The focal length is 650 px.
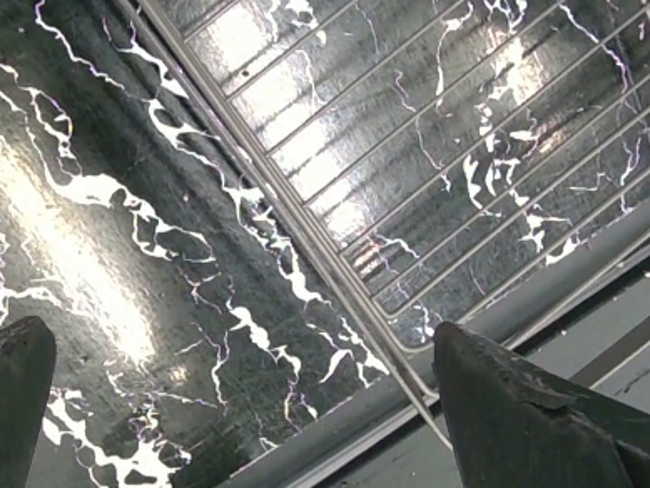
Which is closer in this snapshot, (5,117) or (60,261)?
(5,117)

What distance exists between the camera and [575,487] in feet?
0.293

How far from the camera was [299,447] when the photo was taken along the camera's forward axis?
0.369m

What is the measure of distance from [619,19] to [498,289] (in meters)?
0.155

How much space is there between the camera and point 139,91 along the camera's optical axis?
0.286 metres

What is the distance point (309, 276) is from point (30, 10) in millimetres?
181

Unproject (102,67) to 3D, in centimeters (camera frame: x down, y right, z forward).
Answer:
(-7.8, -9.8, 27.8)

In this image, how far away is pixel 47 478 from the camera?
0.324m

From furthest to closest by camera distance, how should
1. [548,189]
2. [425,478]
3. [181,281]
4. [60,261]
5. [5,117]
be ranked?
[425,478], [548,189], [181,281], [60,261], [5,117]

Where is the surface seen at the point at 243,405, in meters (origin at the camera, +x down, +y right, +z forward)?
(0.087, -0.044, 0.348)

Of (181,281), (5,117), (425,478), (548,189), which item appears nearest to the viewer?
(5,117)

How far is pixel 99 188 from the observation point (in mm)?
292

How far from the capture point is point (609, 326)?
0.409 m

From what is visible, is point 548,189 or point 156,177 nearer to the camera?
point 156,177

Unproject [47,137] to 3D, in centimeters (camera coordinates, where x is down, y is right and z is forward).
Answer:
(-4.7, -12.3, 27.8)

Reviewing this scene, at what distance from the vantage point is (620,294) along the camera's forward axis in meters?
0.406

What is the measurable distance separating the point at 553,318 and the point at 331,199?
0.162 meters

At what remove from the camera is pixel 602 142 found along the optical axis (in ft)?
1.131

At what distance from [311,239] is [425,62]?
0.103 meters

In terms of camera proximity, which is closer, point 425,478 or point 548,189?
point 548,189

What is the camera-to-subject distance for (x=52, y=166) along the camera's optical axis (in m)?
0.283

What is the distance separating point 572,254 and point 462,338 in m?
0.277
